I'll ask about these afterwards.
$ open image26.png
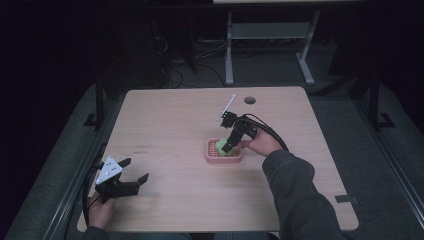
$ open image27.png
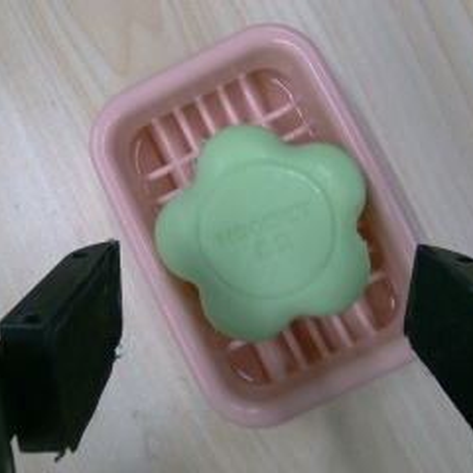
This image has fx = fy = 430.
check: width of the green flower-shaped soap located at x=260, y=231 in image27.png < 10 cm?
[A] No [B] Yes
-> B
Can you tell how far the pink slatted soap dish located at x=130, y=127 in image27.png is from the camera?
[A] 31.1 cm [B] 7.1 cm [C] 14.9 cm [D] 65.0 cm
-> C
